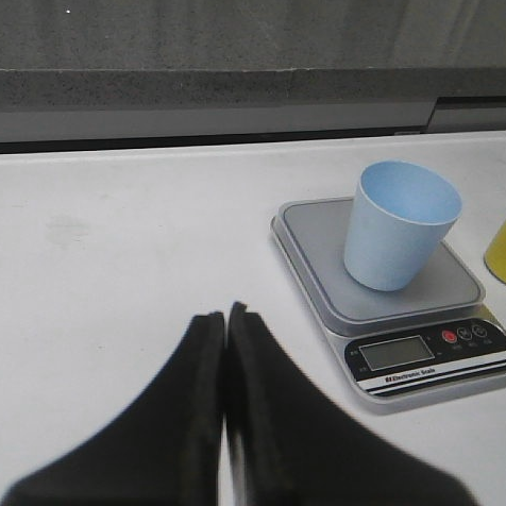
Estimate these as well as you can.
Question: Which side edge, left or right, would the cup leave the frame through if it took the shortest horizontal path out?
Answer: right

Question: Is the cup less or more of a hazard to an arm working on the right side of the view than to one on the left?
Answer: more

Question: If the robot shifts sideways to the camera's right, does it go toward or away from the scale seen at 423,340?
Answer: toward

